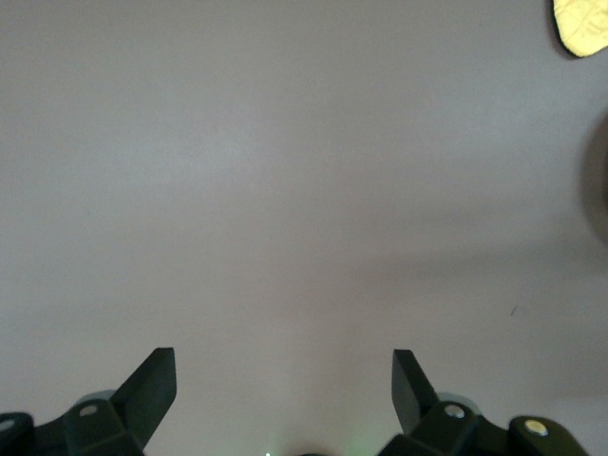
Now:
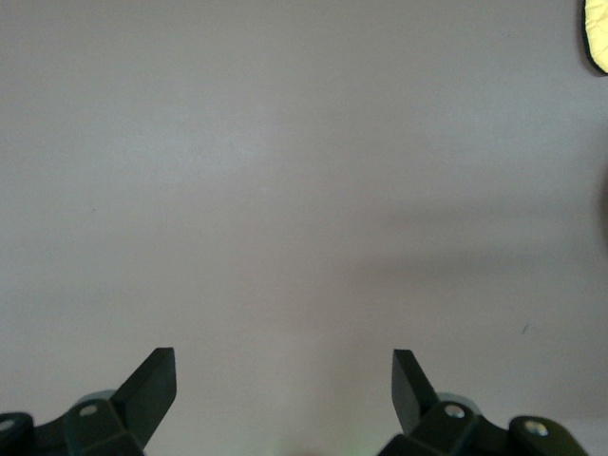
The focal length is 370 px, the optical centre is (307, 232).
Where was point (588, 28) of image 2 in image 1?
[557, 13]
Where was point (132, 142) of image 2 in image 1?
[122, 145]
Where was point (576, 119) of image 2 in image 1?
[551, 102]
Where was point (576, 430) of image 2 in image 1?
[571, 410]
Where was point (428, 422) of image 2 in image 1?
on the gripper
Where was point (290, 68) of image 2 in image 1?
[271, 67]
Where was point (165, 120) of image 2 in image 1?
[153, 123]
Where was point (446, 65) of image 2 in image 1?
[422, 56]
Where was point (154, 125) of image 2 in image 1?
[143, 129]
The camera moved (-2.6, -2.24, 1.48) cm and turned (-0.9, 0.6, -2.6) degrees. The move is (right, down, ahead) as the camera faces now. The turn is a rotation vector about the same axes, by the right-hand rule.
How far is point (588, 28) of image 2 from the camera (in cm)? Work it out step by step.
Match in image 1: (557, 13)
Lens distortion: small
Without the rotation = (557, 13) rotated by (0.9, -0.6, 2.6) degrees = (563, 18)
Parallax in x = 563 - 588 = -25 px
Pixels from centre = 563 - 307 = 256 px
Depth = (focal length * move right - pixels from centre * move ahead) / parallax = (370 * (-2.6) - 256 * 1.48) / (-25) = (-962 - 378.88) / (-25) = -1340.88 / (-25) = 53.6 cm
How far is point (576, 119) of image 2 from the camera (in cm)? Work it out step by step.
Match in image 1: (551, 102)
Lens distortion: small
Without the rotation = (551, 102) rotated by (0.9, -0.6, 2.6) degrees = (553, 107)
Parallax in x = 553 - 576 = -23 px
Pixels from centre = 553 - 307 = 246 px
Depth = (focal length * move right - pixels from centre * move ahead) / parallax = (370 * (-2.6) - 246 * 1.48) / (-23) = (-962 - 364.08) / (-23) = -1326.08 / (-23) = 57.7 cm
